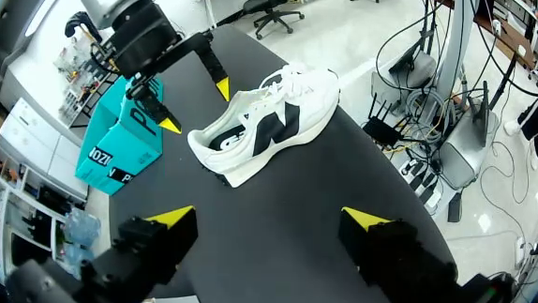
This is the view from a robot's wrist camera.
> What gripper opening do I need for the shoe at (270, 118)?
114 mm
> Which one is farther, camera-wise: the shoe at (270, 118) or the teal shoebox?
the teal shoebox
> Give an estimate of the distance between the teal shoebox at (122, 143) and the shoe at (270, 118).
376 mm
